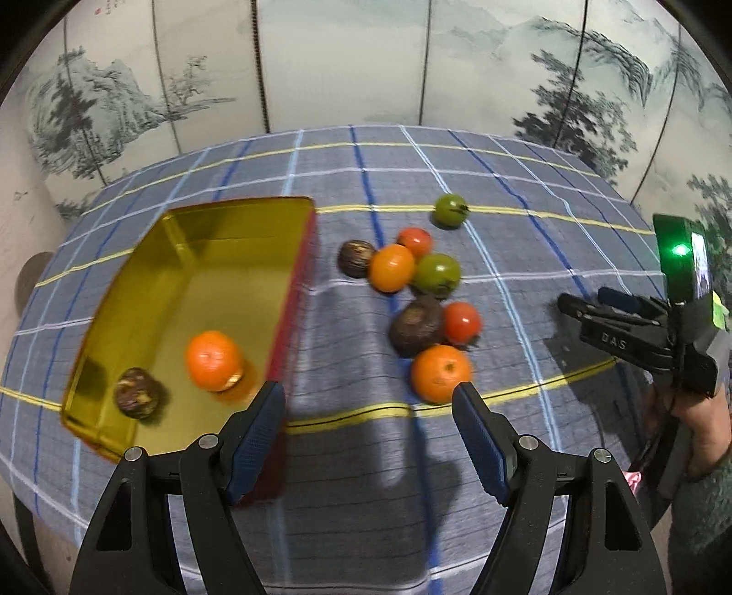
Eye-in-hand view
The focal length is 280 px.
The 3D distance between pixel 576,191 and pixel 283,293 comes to 54.0 centimetres.
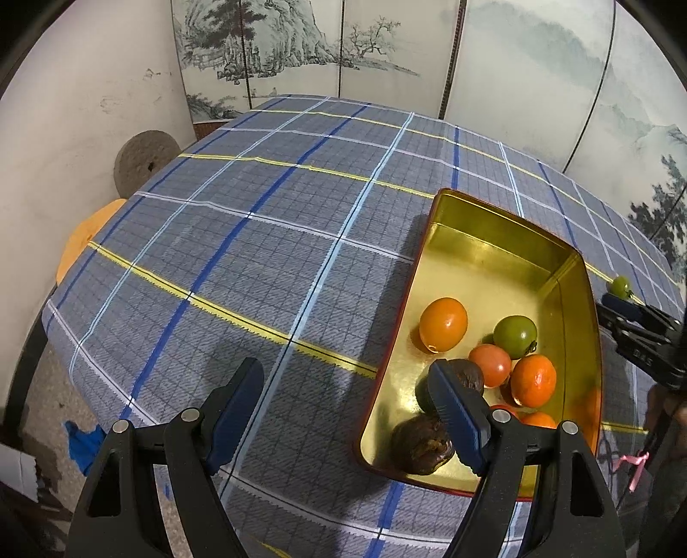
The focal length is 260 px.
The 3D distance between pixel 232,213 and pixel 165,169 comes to 21.9 centimetres.
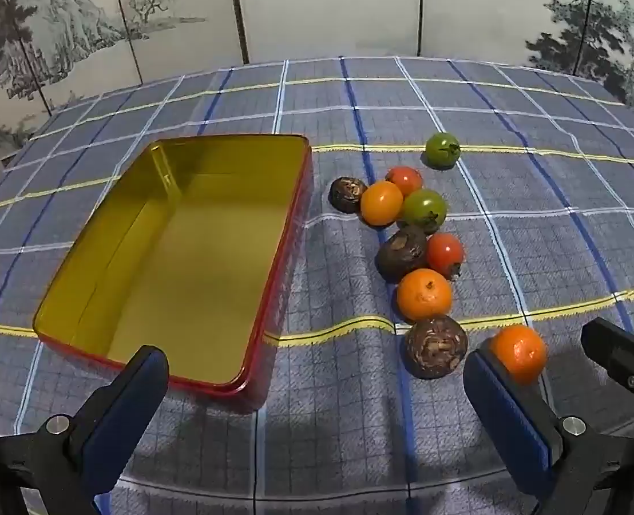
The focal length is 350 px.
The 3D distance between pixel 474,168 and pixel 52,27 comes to 146.3 centimetres.
